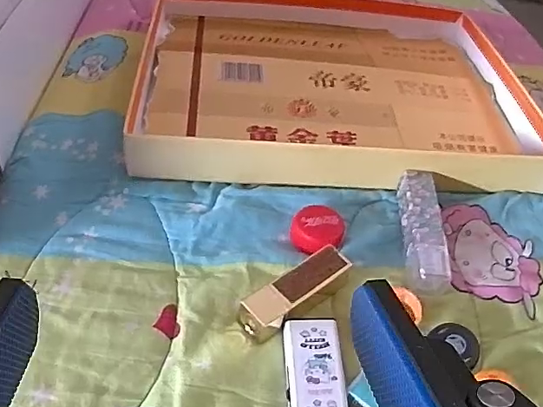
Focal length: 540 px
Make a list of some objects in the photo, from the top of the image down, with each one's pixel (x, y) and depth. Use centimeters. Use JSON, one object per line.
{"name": "red bottle cap", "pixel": [315, 227], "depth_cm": 28.8}
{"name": "clear plastic tube", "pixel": [426, 250], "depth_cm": 26.6}
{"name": "black bottle cap", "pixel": [458, 337], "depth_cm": 22.9}

